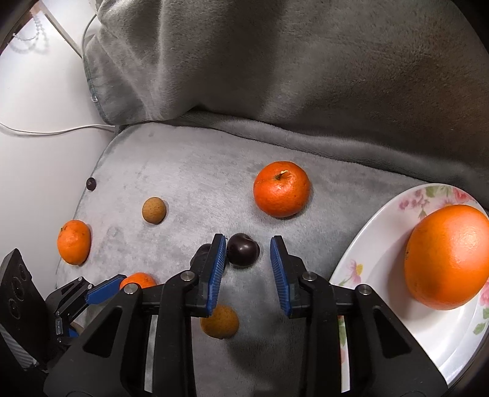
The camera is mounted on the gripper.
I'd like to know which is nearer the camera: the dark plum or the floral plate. the floral plate
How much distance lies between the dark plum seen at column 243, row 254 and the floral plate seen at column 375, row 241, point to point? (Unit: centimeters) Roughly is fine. 9 centimeters
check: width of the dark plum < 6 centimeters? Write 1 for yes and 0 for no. 1
